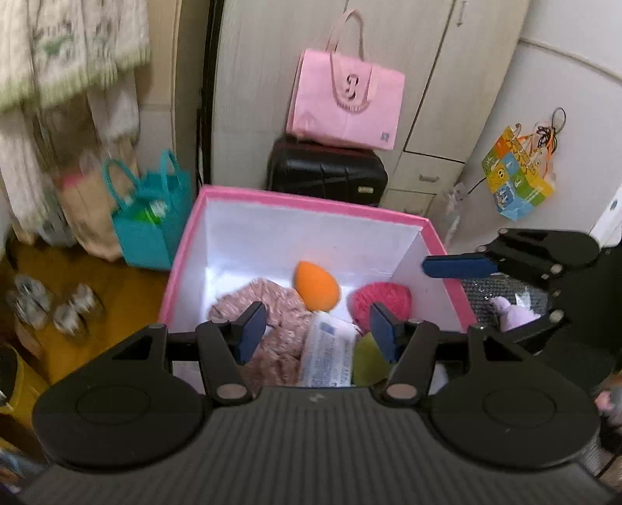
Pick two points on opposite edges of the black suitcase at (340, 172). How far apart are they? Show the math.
True size ≈ 36.5 cm
Endpoints: (267, 160), (387, 181)
Size in pixels = √((387 − 267)² + (181 − 160)²) = 122 px
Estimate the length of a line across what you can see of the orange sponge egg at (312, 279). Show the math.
True size ≈ 5.6 cm
Endpoints: (301, 260), (330, 310)
Size in pixels = √((330 − 301)² + (310 − 260)²) = 58 px
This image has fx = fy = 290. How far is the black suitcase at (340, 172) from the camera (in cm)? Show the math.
Depth = focal length × true size / size in pixels = 290 × 36.5 / 122 = 86.8 cm
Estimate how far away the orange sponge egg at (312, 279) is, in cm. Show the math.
Depth = focal length × true size / size in pixels = 290 × 5.6 / 58 = 28.0 cm
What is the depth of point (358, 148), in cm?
85.8
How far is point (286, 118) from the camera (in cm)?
88.4
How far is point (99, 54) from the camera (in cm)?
48.4
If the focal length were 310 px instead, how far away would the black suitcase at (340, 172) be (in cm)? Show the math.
Depth = focal length × true size / size in pixels = 310 × 36.5 / 122 = 92.7 cm
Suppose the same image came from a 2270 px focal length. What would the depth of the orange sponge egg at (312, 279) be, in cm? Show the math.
Depth = focal length × true size / size in pixels = 2270 × 5.6 / 58 = 219.2 cm
